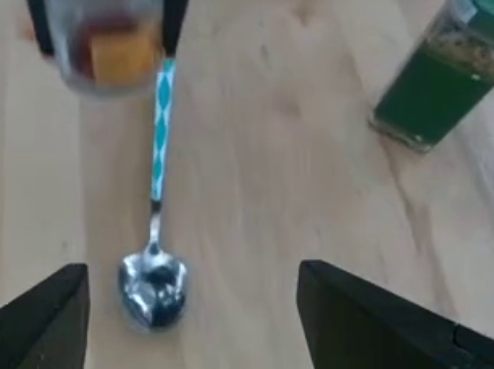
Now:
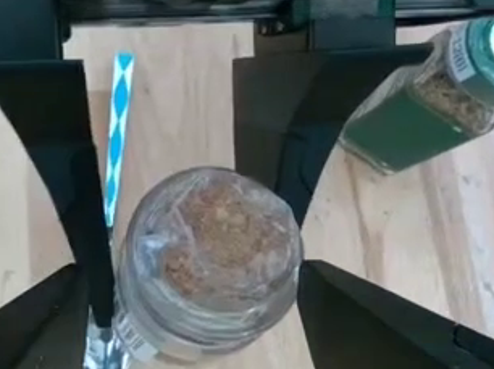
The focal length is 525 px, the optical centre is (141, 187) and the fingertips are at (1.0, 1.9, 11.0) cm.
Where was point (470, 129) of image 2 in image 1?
[488, 74]
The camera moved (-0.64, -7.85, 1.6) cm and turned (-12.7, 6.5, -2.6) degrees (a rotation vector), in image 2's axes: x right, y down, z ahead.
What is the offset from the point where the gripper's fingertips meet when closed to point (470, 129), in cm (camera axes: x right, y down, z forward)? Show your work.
Same point in image 1: (488, 74)
Lens distortion: small
With the camera's turn undone = (488, 74) rotated by (12.7, -6.5, 2.6) degrees = (436, -28)
Disparity in y = -28 - 129 = -157 px
Pixels from centre = -28 - 187 = -215 px
Depth = (focal length * move down - pixels from centre * move ahead) / disparity = (525 * (-7.85) - (-215) * 1.6) / (-157) = (-4121.25 - (-344)) / (-157) = -3777.25 / (-157) = 24.1 cm
Right of the camera: about 15.3 cm
Down from the camera: about -2.7 cm
Offset = (right, down, depth) - fingertips = (15.3, -2.7, 24.1) - (1.0, 1.9, 11.0) = (14.3, -4.6, 13.1) cm
Between the fingers? no
